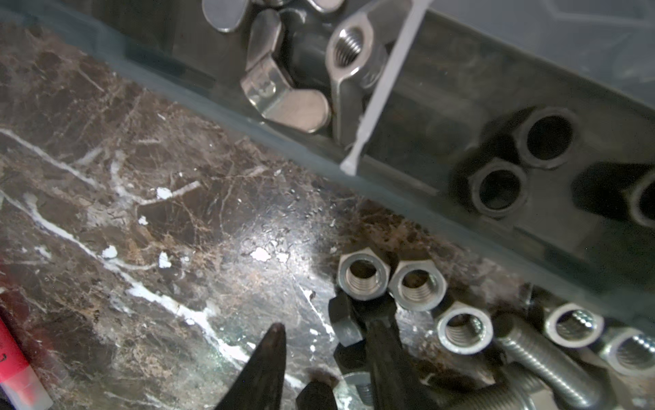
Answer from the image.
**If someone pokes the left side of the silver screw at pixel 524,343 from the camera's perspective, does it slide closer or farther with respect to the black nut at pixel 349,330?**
Farther

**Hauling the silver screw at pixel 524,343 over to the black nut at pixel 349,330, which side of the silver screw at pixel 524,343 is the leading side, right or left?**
Left

